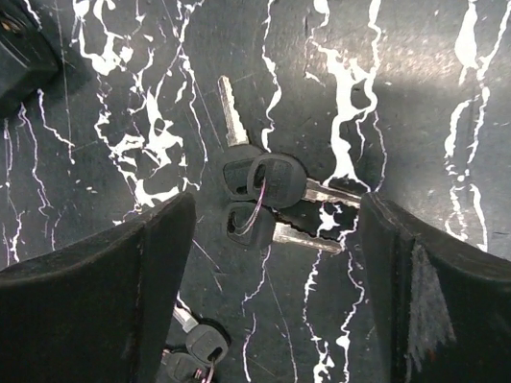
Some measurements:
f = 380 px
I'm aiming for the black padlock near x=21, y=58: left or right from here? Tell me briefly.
The black padlock near x=21, y=58? left.
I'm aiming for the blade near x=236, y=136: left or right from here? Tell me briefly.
The blade near x=236, y=136? left.
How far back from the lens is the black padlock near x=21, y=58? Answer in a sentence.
The depth is 180 millimeters.
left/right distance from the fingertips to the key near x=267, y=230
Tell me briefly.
7 millimeters to the left, roughly.
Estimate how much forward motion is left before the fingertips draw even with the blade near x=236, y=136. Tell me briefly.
Around 49 millimeters forward.
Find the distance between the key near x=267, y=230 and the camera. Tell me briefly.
Somewhere near 195 millimeters.
